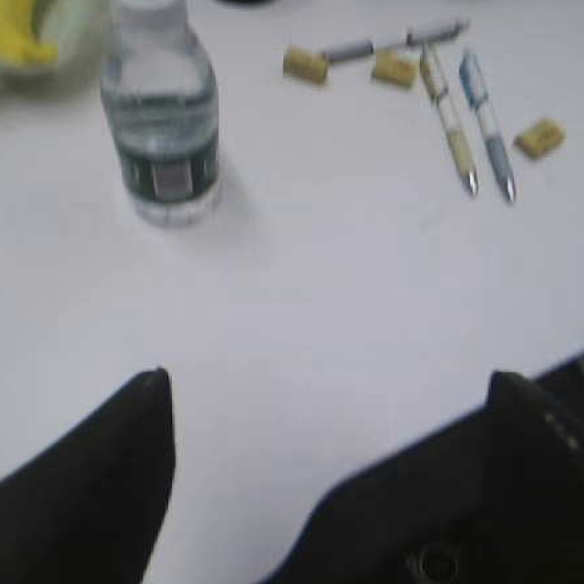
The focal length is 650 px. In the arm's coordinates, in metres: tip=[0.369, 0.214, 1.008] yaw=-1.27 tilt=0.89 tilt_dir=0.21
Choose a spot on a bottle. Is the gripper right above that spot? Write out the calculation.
Bottle: pixel (162, 109)
Where the gripper would land: (260, 548)
Offset right in the image ≈ -0.063 m
Offset up in the image ≈ 0.181 m
Image right, in the arm's axes = (cos(yaw), sin(yaw)) = (cos(-1.27), sin(-1.27)) = (0.296, -0.955)
Image up, in the arm's axes = (-sin(yaw), cos(yaw)) = (0.955, 0.296)
Move = offset right × image right + offset up × image up = -0.063 × (0.296, -0.955) + 0.181 × (0.955, 0.296) = (0.154, 0.114) m
New position = tip + move = (0.369, 0.214) + (0.154, 0.114) = (0.523, 0.328) m
Distance to move = √(0.154² + 0.114²) = 0.192 m
Lined up (within 0.02 m)? 0.192 ≥ 0.02, so no
